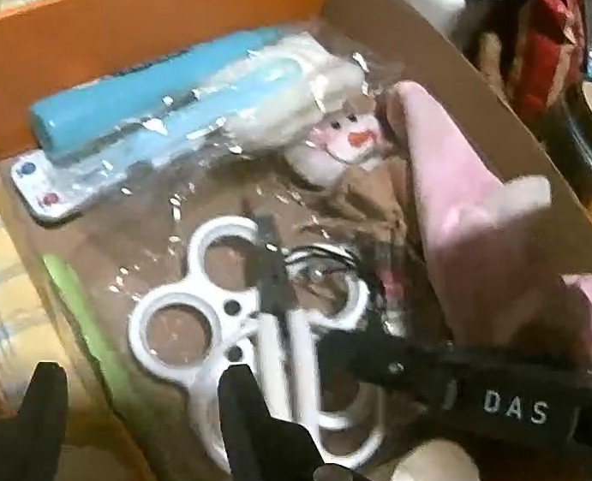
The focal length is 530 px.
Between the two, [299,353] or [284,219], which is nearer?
[299,353]

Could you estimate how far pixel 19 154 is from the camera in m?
0.24

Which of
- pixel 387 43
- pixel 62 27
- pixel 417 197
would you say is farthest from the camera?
pixel 387 43

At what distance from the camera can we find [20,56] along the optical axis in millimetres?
200

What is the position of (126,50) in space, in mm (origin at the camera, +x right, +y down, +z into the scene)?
(-80, -95, 240)

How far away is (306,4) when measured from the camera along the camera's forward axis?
0.31 metres

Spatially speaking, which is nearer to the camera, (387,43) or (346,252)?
(346,252)

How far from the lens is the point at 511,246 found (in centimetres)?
24.4

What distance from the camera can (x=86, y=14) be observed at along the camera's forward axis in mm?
208

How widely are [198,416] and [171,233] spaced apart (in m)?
0.09

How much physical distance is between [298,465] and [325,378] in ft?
0.46

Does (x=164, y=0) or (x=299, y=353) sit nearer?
(x=299, y=353)

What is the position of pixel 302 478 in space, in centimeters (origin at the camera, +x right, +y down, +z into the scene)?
(0.3, 3.9, 8.2)

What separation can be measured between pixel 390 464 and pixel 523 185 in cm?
14.8

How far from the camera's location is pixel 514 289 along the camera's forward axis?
0.24m

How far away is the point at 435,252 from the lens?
257 mm

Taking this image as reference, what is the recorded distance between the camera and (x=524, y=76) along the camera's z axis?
0.37m

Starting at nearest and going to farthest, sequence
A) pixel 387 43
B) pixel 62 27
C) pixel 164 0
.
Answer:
pixel 62 27 → pixel 164 0 → pixel 387 43

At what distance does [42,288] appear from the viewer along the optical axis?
0.689 ft

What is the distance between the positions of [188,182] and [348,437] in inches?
5.94

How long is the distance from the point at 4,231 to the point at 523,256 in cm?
25.4

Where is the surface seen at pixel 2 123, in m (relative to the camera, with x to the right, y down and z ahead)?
(-0.139, -0.058, 0.221)

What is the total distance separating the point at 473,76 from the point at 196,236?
0.18 metres
